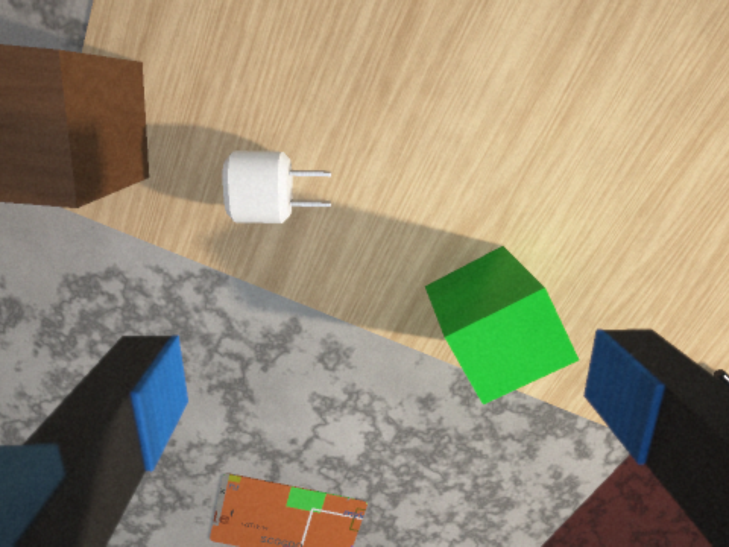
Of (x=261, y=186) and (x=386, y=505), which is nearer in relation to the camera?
(x=261, y=186)

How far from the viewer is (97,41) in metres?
0.192

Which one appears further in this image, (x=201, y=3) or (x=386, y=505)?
(x=386, y=505)

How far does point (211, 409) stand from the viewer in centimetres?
25.7

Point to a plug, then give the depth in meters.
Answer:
[263, 187], 0.189 meters

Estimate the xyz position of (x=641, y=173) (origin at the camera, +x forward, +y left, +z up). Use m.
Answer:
(0.218, -0.123, 0.044)

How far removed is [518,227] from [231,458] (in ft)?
0.650

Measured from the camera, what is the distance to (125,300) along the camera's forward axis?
23.3cm

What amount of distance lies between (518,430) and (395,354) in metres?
0.084

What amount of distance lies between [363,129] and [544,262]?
0.347 ft

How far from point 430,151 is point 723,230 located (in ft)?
0.469

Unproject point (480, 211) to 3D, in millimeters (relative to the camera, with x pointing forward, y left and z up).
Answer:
(222, -53, 28)

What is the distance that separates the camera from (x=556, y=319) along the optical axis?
0.603 feet

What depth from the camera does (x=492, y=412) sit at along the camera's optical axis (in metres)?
0.262

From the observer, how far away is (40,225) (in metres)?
0.219

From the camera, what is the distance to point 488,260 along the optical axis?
8.75 inches

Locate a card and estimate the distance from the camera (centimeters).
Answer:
(283, 515), 28.4 centimeters

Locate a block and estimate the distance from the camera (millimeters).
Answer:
(500,324), 184 millimeters

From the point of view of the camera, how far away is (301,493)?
0.912ft
